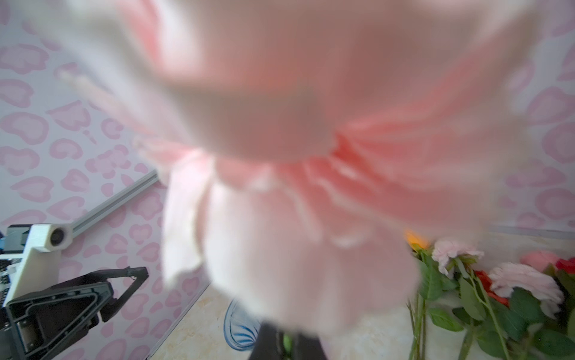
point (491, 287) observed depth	0.344m
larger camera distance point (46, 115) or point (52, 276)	Point (46, 115)
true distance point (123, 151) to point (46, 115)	0.169m
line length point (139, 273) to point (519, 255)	0.709m
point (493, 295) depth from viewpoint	0.339m
